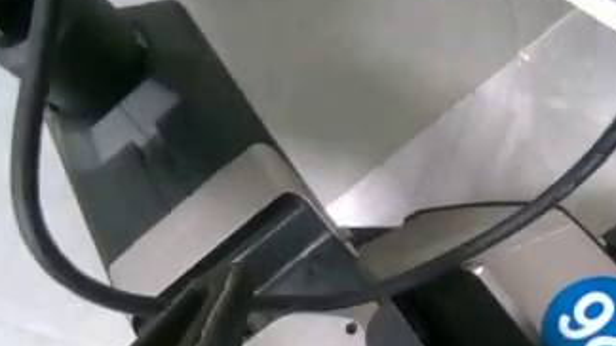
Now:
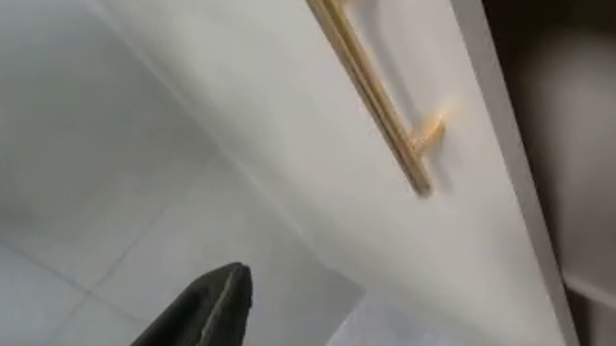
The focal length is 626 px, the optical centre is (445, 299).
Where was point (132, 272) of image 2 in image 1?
out of view
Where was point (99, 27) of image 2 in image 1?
out of view
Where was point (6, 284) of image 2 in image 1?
out of view
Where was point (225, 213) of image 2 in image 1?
out of view
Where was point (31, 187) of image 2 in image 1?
out of view
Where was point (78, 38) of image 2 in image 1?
out of view
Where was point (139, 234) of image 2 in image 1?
out of view
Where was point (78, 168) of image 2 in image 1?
out of view
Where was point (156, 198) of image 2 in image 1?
out of view
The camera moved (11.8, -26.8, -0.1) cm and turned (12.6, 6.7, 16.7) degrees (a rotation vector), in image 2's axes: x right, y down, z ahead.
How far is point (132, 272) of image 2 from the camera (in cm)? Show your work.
Match in image 1: out of view, so can't triangulate
Depth by eye ≈ 63.7 cm
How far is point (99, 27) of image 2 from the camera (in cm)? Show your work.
Match in image 1: out of view, so can't triangulate
Depth by eye ≈ 51.2 cm
